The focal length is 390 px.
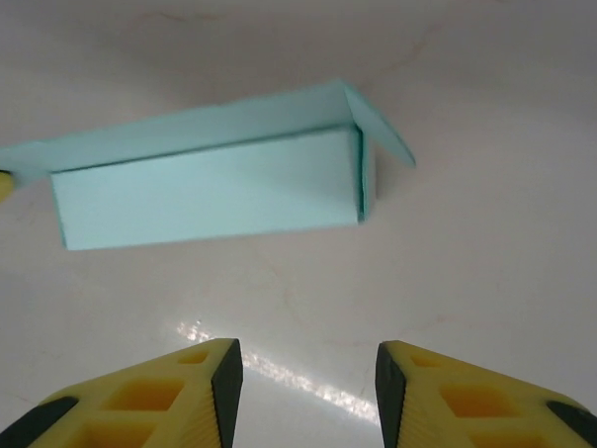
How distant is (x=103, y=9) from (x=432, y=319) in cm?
35.4

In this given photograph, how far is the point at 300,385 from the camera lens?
0.931 feet

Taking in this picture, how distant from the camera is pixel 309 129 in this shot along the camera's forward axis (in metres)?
0.153

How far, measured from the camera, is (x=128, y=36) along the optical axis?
12.31 inches

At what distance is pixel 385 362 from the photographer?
8.4 cm

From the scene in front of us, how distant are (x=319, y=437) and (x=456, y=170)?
211 mm

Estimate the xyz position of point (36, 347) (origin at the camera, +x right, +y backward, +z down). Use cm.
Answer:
(-23.4, -34.7, 11.0)

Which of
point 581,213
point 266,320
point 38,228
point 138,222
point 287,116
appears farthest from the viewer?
point 38,228

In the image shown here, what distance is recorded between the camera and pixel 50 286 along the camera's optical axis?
0.341m

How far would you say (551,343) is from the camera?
0.240m

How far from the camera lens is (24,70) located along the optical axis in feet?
1.121

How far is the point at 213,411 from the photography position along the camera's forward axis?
0.072 m

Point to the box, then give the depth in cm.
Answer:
(201,188), 16.9 cm

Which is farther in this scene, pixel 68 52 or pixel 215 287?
pixel 68 52

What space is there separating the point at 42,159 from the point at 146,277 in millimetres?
167

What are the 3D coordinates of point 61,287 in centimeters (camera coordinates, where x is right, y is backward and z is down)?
(-20.5, -33.7, 5.5)

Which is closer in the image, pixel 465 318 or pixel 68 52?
pixel 465 318

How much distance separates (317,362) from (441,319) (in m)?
0.091
